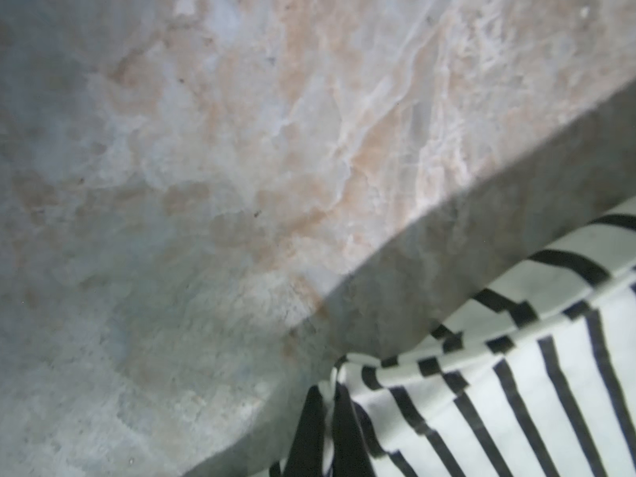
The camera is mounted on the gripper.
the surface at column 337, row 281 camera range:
9.4 cm
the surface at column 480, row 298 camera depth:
9.1 cm
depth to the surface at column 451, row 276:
9.3 cm
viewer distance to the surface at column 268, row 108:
8.0 cm
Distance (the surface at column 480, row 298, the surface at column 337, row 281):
5.0 cm
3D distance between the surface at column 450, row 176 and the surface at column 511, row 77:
3.0 cm
